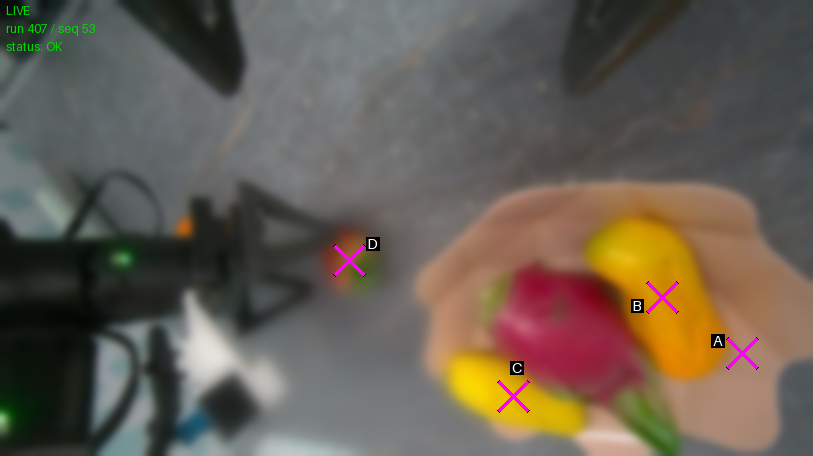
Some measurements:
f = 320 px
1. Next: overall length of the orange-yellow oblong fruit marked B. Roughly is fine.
109 millimeters.
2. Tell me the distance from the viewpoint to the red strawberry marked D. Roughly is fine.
301 millimeters.
